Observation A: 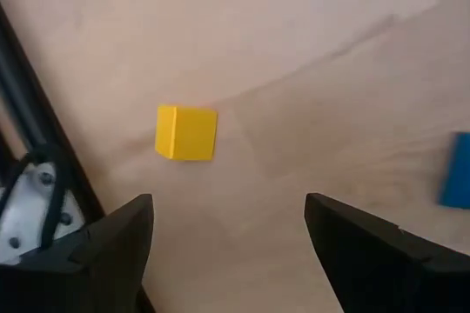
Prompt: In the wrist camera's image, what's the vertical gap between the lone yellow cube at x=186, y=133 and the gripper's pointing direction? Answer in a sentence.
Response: The vertical component of the lone yellow cube at x=186, y=133's offset from the gripper axis, in the wrist image, is 0.012m up.

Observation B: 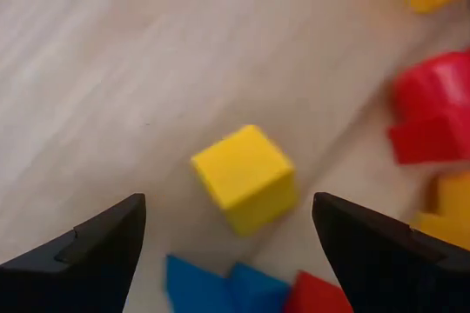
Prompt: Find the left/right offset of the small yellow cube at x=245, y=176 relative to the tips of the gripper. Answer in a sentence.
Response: Measured left/right from the fingertips, the small yellow cube at x=245, y=176 sits 0.006m to the right.

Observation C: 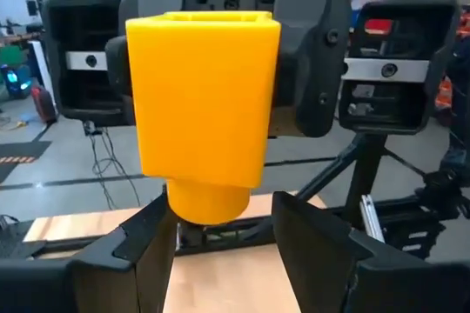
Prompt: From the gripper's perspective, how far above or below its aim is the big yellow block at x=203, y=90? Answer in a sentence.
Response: To line the gripper up with the big yellow block at x=203, y=90 in its own frame, it must move 0.048m up.

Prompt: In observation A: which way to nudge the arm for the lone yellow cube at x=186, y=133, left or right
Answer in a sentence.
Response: The lateral correction needed for the lone yellow cube at x=186, y=133 is to the left.

